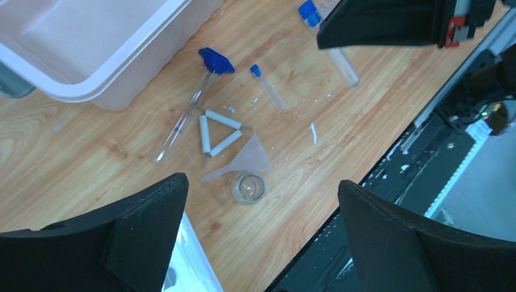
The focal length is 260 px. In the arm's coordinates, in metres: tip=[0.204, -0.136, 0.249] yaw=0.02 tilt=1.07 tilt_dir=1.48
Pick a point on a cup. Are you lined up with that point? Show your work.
Cup: pixel (247, 188)
Going straight down, the gripper lands at: (230, 190)
Gap right in the picture ≈ 0.023 m
Gap up in the picture ≈ 0.004 m
Picture right, in the arm's axes = (cos(yaw), sin(yaw)) = (cos(0.02), sin(0.02)) = (1.000, 0.020)
Picture up, in the arm's axes = (-sin(yaw), cos(yaw)) = (-0.020, 1.000)
Move = gap right * picture right + gap up * picture up = 0.023 * (1.000, 0.020) + 0.004 * (-0.020, 1.000) = (0.023, 0.004) m
Goal = tip + move = (0.204, -0.136) + (0.023, 0.004) = (0.227, -0.132) m
Length of the move = sqrt(0.023^2 + 0.004^2) = 0.023 m
Lined up (within 0.02 m)? 0.023 >= 0.02, so no
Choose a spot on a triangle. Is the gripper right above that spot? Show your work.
Triangle: pixel (216, 131)
Going straight down, the gripper lands at: (230, 190)
Gap right in the picture ≈ -0.024 m
Gap up in the picture ≈ 0.086 m
Picture right, in the arm's axes = (cos(yaw), sin(yaw)) = (cos(0.02), sin(0.02)) = (1.000, 0.020)
Picture up, in the arm's axes = (-sin(yaw), cos(yaw)) = (-0.020, 1.000)
Move = gap right * picture right + gap up * picture up = -0.024 * (1.000, 0.020) + 0.086 * (-0.020, 1.000) = (-0.026, 0.086) m
Goal = tip + move = (0.204, -0.136) + (-0.026, 0.086) = (0.178, -0.050) m
Length of the move = sqrt((-0.026)^2 + 0.086^2) = 0.090 m
Lined up (within 0.02 m)? 0.090 >= 0.02, so no
